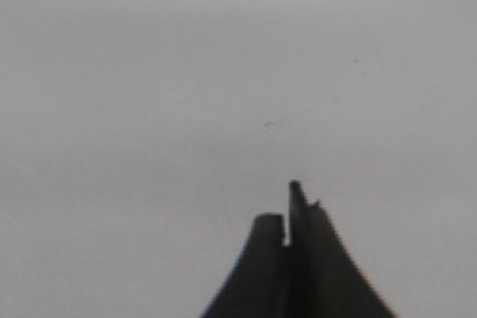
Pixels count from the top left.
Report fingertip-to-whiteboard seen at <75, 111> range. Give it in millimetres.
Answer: 258mm.
